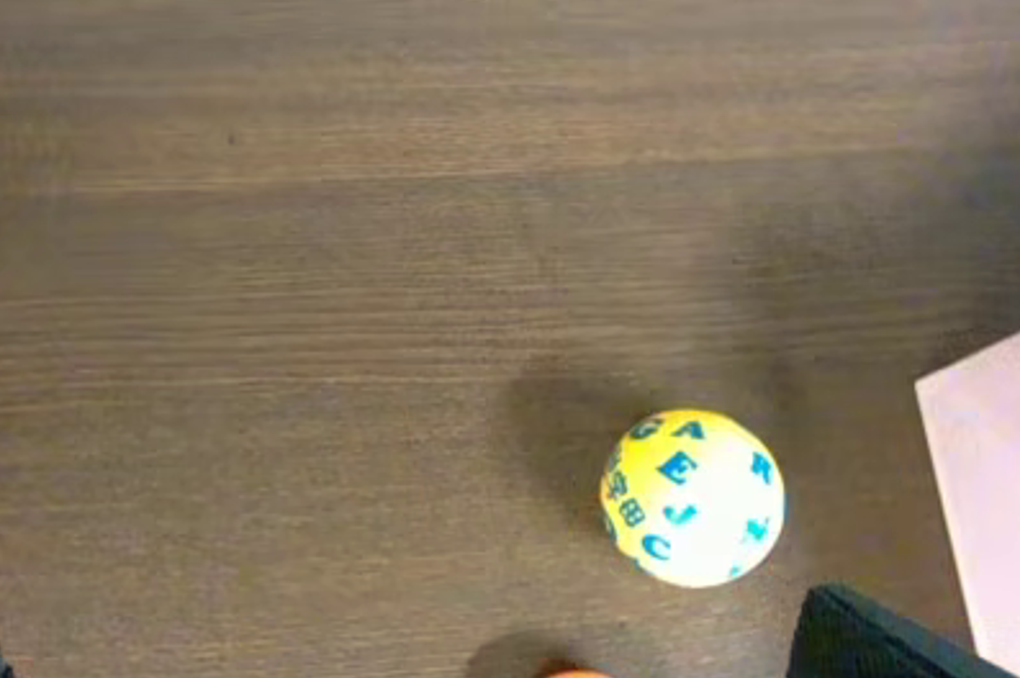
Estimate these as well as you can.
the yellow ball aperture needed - 0.06 m
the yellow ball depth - 0.29 m
